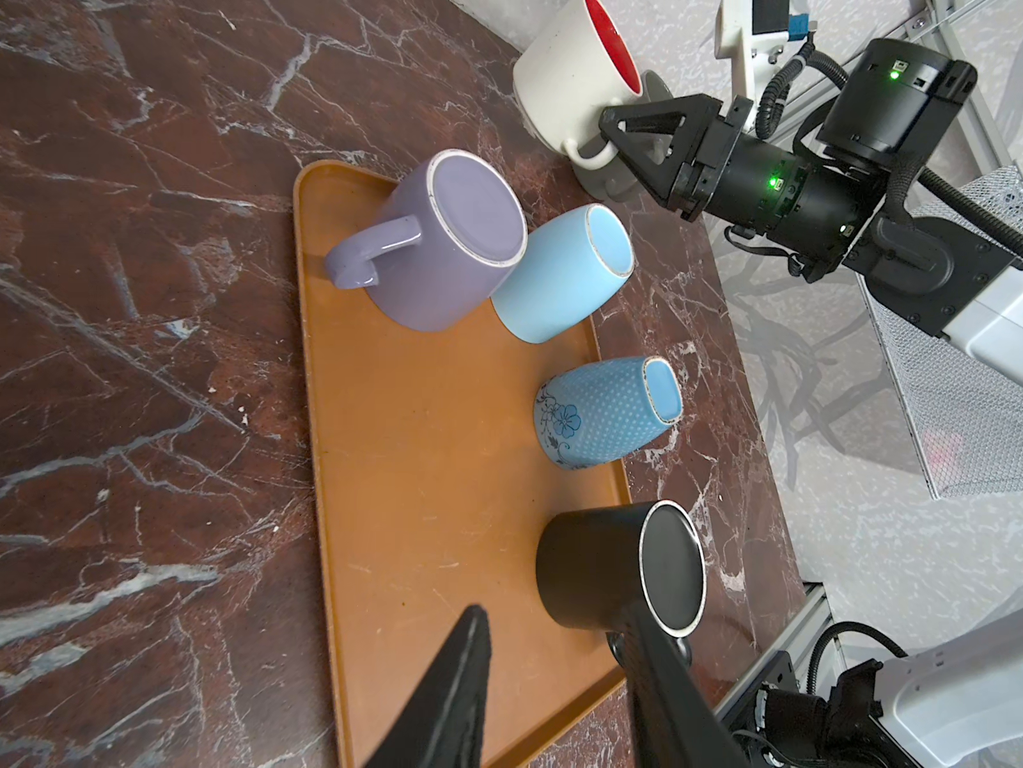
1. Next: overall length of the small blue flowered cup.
I'd say 11.8 cm.
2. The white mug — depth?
Maybe 33.0 cm.
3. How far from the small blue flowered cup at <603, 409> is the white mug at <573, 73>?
Approximately 24.1 cm.
